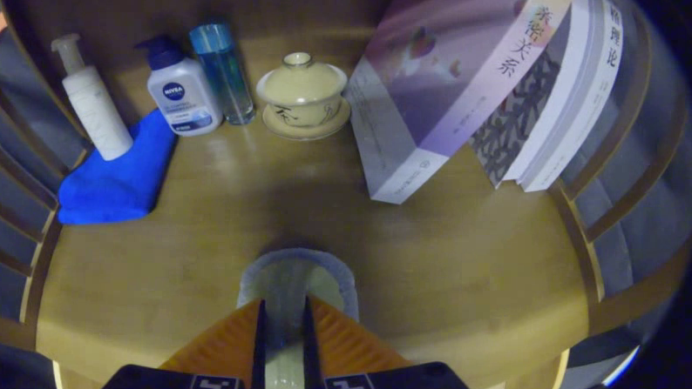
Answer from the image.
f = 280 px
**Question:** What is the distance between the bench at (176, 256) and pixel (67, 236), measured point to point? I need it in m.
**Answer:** approx 0.157 meters

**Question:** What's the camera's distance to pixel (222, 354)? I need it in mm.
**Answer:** The camera is 77 millimeters from pixel (222, 354).

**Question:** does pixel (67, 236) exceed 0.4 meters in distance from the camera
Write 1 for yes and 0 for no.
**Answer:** 0

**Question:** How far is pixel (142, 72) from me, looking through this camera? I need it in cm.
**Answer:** Looks like 21.6 centimeters.

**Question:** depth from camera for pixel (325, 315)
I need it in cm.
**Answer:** Roughly 11.6 centimeters.

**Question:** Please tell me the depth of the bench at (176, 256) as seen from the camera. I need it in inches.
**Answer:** Depth: 7.4 inches.

